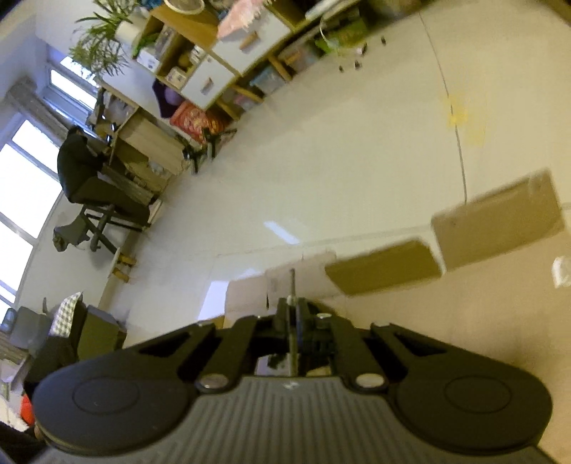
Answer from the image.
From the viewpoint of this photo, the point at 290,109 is 91.0 cm away.
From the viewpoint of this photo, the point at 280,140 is 79.8 cm away.
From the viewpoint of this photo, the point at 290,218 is 52.5 cm away.
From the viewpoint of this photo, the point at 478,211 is 20.3 cm away.
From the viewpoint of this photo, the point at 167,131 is 210.0 cm away.
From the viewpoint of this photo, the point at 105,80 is 127.3 cm away.
